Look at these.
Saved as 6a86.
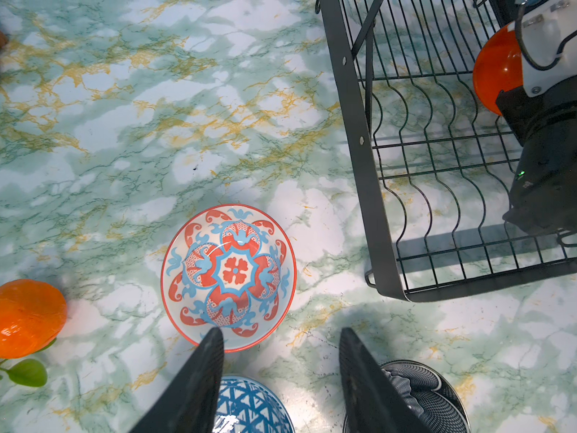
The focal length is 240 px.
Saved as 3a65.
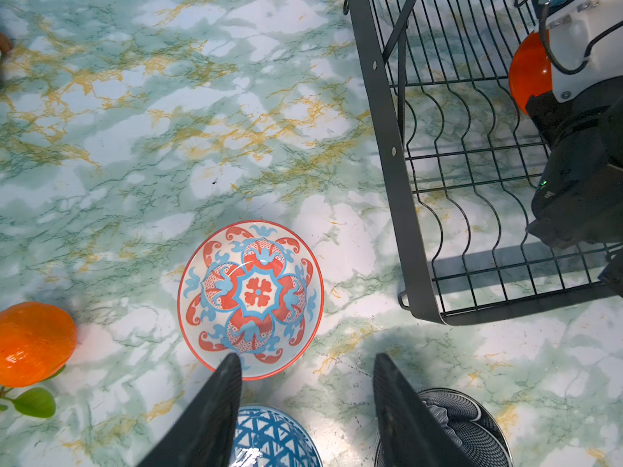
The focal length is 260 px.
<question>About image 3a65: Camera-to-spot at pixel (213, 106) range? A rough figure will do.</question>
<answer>0.31 metres</answer>
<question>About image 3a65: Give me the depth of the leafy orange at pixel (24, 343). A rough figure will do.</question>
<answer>0.20 metres</answer>
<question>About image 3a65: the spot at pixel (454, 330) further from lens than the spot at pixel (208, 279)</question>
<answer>Yes</answer>
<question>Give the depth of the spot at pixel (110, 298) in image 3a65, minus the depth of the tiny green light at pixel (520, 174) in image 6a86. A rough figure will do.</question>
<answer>0.07 metres</answer>
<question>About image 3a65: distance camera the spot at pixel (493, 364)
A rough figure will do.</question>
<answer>0.30 metres</answer>
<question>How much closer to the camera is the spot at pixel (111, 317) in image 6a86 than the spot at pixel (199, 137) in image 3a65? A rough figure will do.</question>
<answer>0.05 metres</answer>
